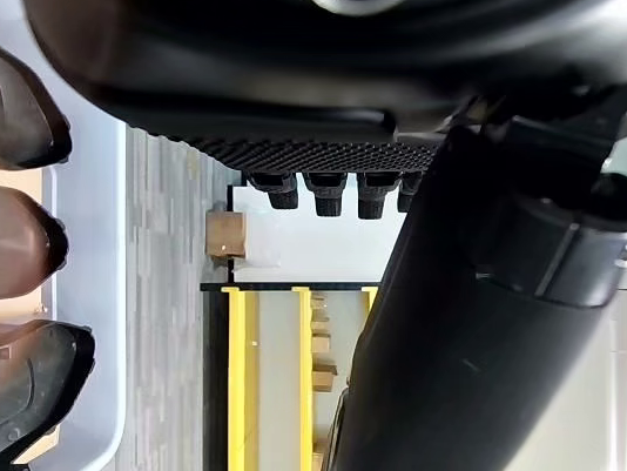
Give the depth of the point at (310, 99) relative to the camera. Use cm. 5.1 cm.
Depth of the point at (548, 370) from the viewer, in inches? 1.9 in.
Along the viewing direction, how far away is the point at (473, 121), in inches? 1.9 in.
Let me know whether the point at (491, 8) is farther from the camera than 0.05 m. No.
